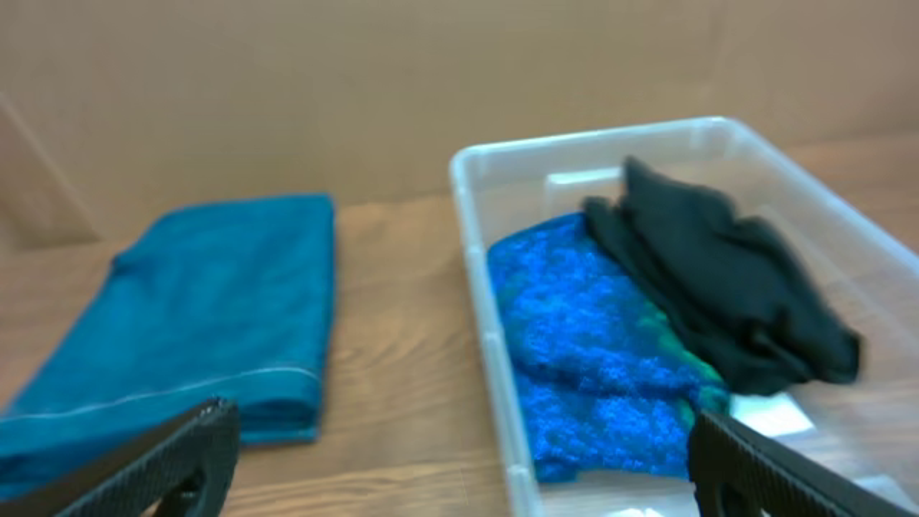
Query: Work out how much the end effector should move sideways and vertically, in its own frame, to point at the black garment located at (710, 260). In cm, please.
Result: 19.1 right; 8.5 down
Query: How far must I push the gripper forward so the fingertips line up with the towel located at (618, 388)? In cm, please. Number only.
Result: 17.8
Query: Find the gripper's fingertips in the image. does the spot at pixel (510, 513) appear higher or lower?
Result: lower
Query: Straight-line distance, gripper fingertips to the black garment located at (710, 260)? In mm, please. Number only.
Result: 326
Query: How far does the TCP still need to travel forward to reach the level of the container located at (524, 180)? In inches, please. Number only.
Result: 14.6
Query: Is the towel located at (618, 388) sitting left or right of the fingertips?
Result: right
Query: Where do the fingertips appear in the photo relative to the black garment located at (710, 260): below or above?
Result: below
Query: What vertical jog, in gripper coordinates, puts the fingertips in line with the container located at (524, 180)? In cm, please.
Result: 5.8 down
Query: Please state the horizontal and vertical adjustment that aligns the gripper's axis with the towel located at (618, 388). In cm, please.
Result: 10.8 right; 14.8 down
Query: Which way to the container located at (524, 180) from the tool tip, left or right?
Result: right
